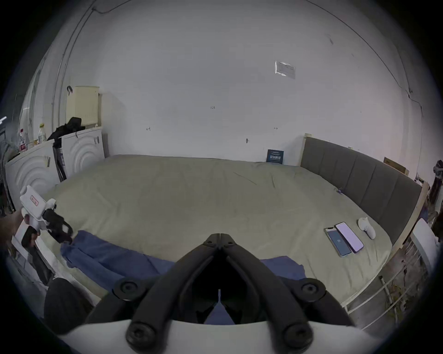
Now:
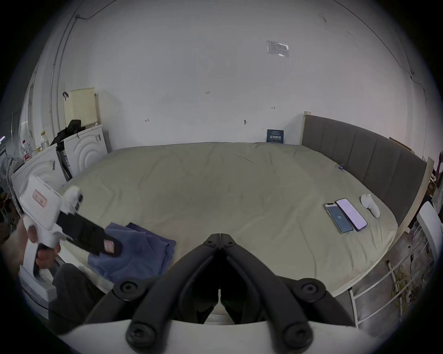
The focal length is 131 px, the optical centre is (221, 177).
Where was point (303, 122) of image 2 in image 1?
[303, 144]
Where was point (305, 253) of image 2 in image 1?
[309, 275]
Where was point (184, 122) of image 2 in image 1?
[186, 135]
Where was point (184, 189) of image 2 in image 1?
[189, 209]
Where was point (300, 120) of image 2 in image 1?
[300, 141]
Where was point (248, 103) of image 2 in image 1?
[251, 122]
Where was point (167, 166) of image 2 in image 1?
[169, 181]
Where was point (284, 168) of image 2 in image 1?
[286, 191]
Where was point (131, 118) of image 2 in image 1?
[133, 124]
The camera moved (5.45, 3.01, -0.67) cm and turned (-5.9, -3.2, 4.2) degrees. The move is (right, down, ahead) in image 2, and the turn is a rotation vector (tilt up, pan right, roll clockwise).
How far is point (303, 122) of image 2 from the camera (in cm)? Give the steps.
Match in image 1: (303, 144)
Lens distortion: too large to triangulate
Depth by eye ≈ 103.7 cm
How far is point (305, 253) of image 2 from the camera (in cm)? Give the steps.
Match in image 1: (309, 275)
Lens distortion: too large to triangulate
Depth by eye ≈ 24.7 cm
